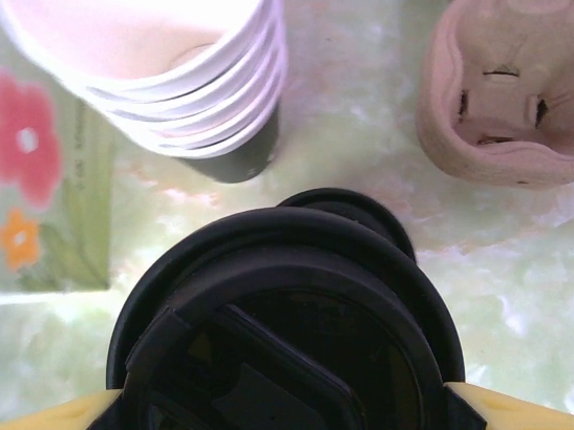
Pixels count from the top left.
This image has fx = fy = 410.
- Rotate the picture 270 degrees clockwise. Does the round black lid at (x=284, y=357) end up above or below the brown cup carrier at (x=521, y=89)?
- below
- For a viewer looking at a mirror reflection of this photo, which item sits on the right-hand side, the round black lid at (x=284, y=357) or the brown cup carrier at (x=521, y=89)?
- the round black lid
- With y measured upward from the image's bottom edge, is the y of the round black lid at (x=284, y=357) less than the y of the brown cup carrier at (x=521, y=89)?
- yes
